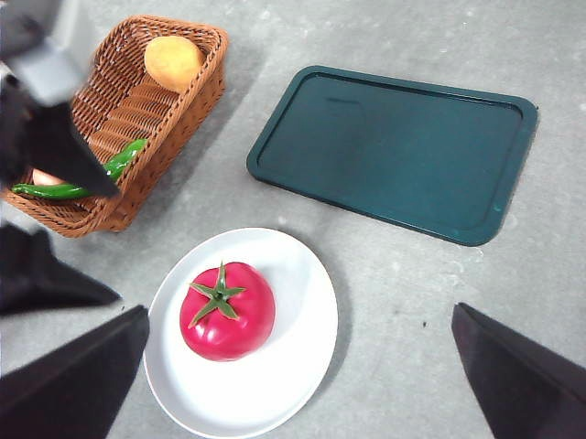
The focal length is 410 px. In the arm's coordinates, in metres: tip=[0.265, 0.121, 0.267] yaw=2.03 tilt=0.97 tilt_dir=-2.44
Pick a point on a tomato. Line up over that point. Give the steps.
Tomato: pixel (226, 315)
Going straight down, the gripper lands at: (400, 414)
Gap right in the image ≈ -0.116 m
Gap up in the image ≈ 0.064 m
Image right, in the arm's axes = (cos(yaw), sin(yaw)) = (cos(2.03), sin(2.03)) = (-0.443, 0.896)
Image up, in the arm's axes = (-sin(yaw), cos(yaw)) = (-0.896, -0.443)
Move = gap right × image right + gap up × image up = -0.116 × (-0.443, 0.896) + 0.064 × (-0.896, -0.443) = (-0.006, -0.132) m
Target = tip + move = (0.265, 0.121) + (-0.006, -0.132) = (0.259, -0.011) m
Length of the move = √((-0.006)² + (-0.132)²) = 0.132 m
Lined up to begin with (within 0.02 m)? 0.132 ≥ 0.02, so no
